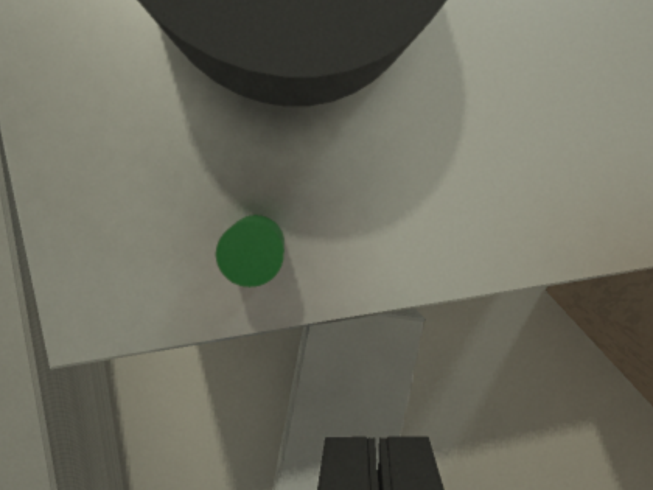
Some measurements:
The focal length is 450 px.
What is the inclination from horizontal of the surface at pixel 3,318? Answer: approx. 0 deg
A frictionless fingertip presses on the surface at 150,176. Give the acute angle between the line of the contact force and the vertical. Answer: approx. 0 deg
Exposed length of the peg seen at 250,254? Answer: approx. 0.9 centimeters
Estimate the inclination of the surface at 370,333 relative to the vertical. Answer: approx. 90 deg
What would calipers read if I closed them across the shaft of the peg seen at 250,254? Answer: approx. 0.7 centimeters
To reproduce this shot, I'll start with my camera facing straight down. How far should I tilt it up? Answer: approx. 9 deg
